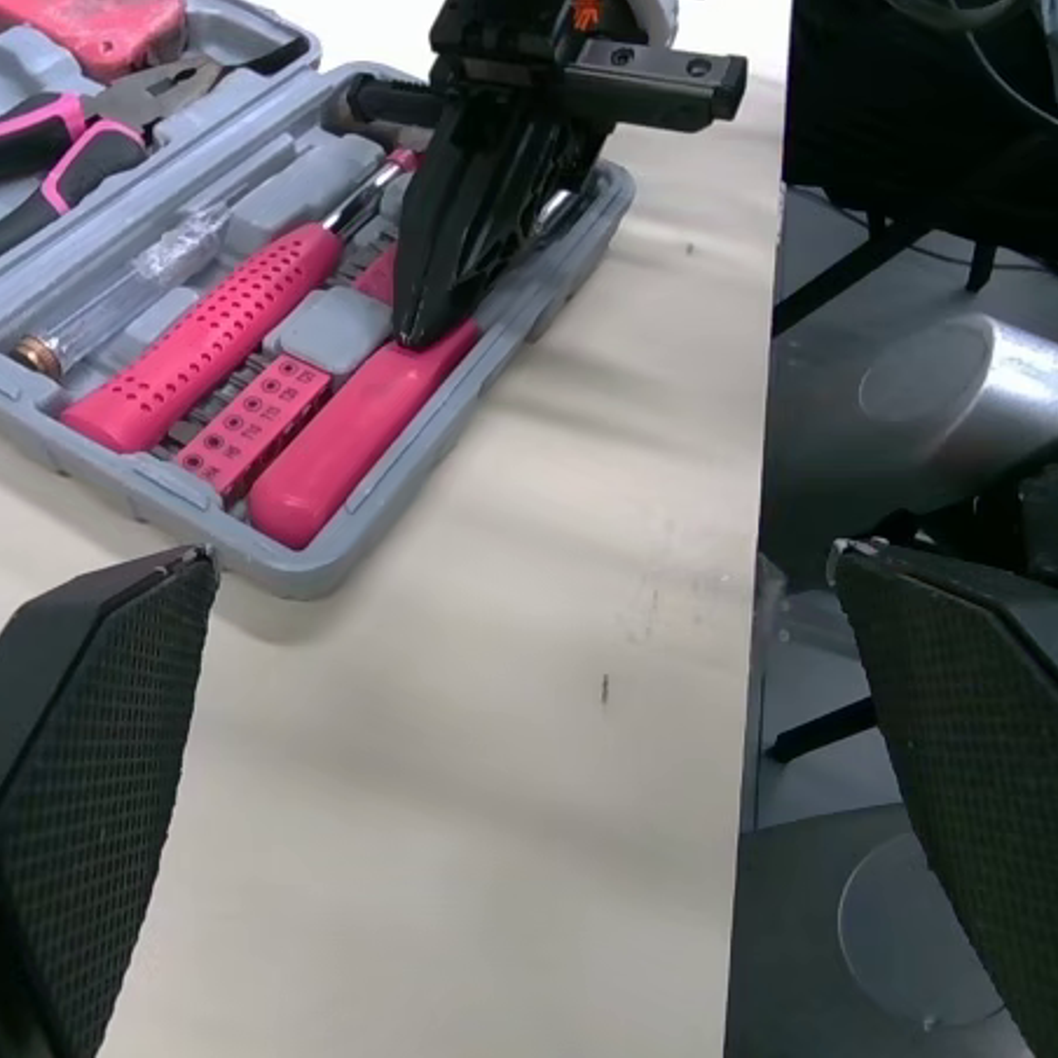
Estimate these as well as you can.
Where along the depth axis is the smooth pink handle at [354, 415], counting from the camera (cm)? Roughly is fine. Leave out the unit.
23
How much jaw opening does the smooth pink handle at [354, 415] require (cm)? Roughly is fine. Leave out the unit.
2
